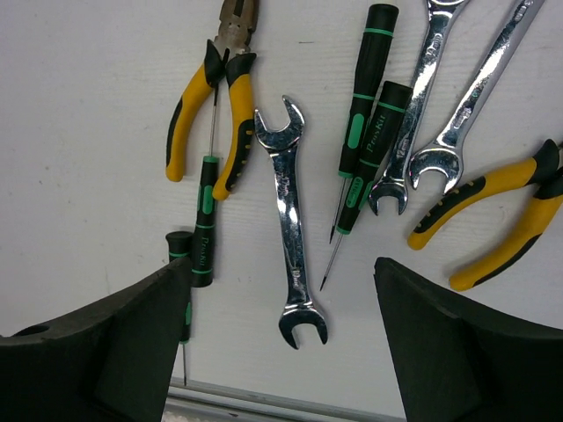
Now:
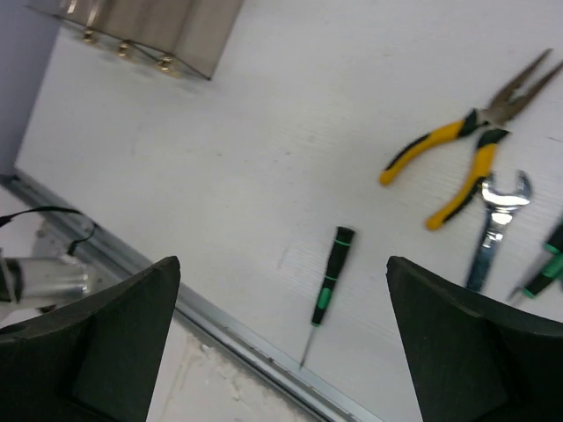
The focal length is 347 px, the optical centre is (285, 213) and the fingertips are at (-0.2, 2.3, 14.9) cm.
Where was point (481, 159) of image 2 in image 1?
[237, 99]
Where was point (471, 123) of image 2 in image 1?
[213, 61]
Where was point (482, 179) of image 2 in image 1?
[250, 123]
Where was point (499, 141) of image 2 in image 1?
[250, 68]
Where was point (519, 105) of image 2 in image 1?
[250, 13]
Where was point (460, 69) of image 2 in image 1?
out of view
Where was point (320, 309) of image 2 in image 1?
[187, 326]
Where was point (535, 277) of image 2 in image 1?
[341, 211]
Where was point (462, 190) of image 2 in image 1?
[231, 145]
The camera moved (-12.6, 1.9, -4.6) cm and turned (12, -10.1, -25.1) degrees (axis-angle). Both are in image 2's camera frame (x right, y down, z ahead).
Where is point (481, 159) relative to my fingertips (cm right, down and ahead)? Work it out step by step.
Match in image 1: (237, 99)
Lens distortion: small
Corrected for the turn = (237, 99) rotated by (-12, 10.1, 25.1) degrees = (333, 177)
Shift in x = 333 − 481 = -148 px
Pixels from centre = 333 − 285 = 48 px
Depth = (focal length × move right − pixels from centre × move ahead) ÷ shift = (347 × (-12.6) − 48 × (-4.6)) ÷ (-148) = (-4372.2 − (-220.8)) ÷ (-148) = -4151.4 ÷ (-148) = 28.0 cm
Right of the camera ≈ 16.0 cm
Down from the camera ≈ -4.4 cm
Offset = (right, down, depth) − fingertips = (16.0, -4.4, 28.0) − (-0.2, 2.3, 14.9) = (16.2, -6.7, 13.1) cm
Between the fingers? no
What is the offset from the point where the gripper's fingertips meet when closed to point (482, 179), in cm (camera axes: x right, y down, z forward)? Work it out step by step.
Match in image 1: (250, 123)
Lens distortion: small
Corrected for the turn = (250, 123) rotated by (-12, 10.1, 25.1) degrees = (335, 202)
Shift in x = 335 − 482 = -147 px
Pixels from centre = 335 − 285 = 50 px
Depth = (focal length × move right − pixels from centre × move ahead) ÷ shift = (347 × (-12.6) − 50 × (-4.6)) ÷ (-147) = (-4372.2 − (-230)) ÷ (-147) = -4142.2 ÷ (-147) = 28.2 cm
Right of the camera ≈ 16.2 cm
Down from the camera ≈ -2.8 cm
Offset = (right, down, depth) − fingertips = (16.2, -2.8, 28.2) − (-0.2, 2.3, 14.9) = (16.4, -5.1, 13.3) cm
Between the fingers? no
